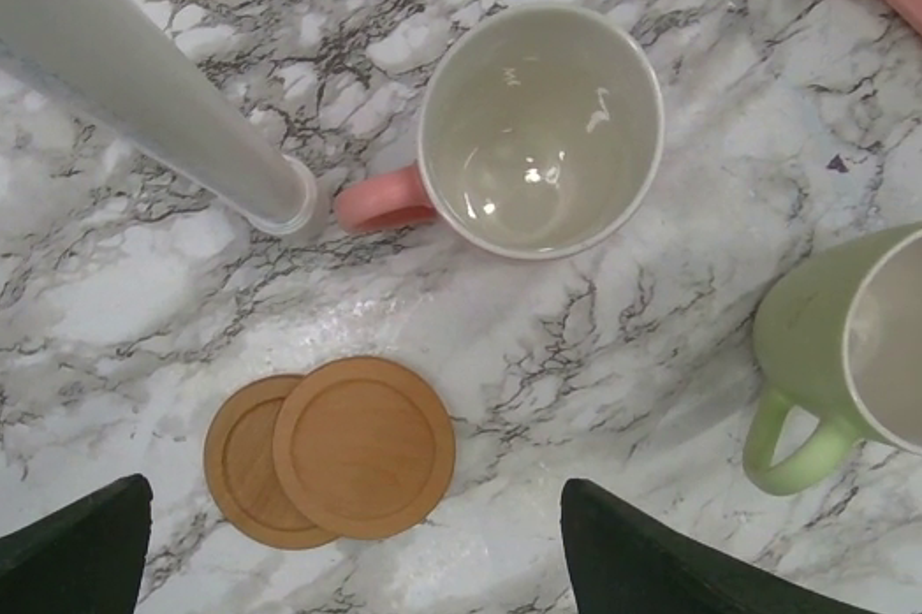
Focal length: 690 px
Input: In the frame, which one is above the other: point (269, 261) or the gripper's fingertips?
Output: point (269, 261)
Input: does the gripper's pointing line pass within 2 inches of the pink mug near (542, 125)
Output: no
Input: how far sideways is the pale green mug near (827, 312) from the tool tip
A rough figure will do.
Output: right: 16 centimetres
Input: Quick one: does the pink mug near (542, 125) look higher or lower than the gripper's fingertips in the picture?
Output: higher
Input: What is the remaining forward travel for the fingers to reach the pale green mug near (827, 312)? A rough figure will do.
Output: 10 centimetres
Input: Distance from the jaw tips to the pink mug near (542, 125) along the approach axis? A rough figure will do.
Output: 21 centimetres
